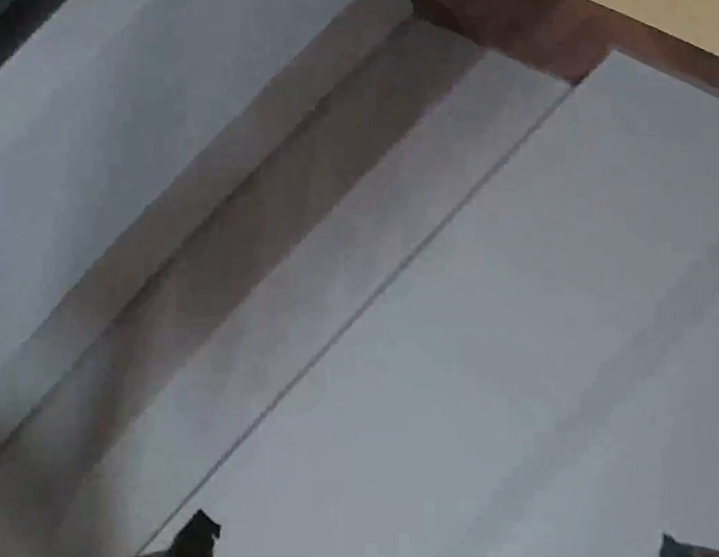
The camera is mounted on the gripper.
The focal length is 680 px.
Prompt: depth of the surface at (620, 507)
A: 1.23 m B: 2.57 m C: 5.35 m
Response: A: 1.23 m

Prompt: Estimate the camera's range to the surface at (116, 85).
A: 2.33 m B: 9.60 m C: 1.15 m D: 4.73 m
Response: A: 2.33 m

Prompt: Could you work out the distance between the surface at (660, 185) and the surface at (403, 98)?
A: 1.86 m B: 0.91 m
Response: B: 0.91 m

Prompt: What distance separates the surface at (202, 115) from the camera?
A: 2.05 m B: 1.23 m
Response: A: 2.05 m

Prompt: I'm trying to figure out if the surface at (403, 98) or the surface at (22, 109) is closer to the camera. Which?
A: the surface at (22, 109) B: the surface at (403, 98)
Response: B: the surface at (403, 98)

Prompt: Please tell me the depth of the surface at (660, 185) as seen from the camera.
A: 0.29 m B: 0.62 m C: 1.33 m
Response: C: 1.33 m

